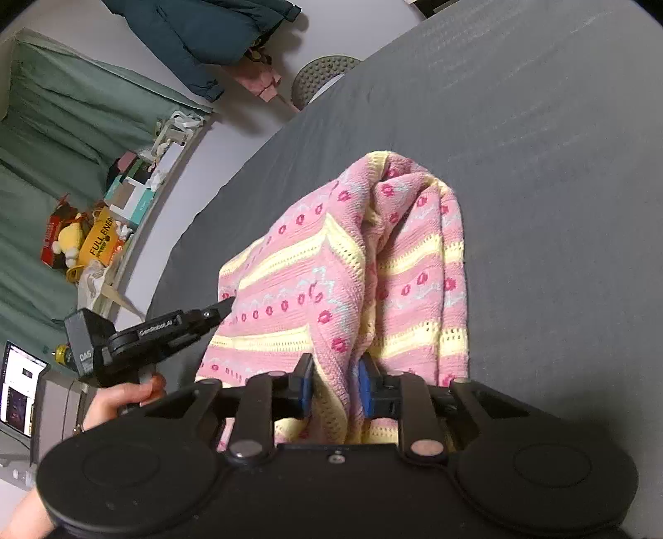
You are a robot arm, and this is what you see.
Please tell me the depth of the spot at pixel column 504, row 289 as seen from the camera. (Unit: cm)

13.1 centimeters

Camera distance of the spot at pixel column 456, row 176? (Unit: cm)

18.0 centimeters

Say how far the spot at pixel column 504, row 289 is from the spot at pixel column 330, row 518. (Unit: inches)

5.0 inches

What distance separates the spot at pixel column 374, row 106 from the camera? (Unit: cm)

29.5 centimeters

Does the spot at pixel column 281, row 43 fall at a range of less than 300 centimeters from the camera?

yep

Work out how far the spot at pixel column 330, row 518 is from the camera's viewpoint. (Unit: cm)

3.7 centimeters

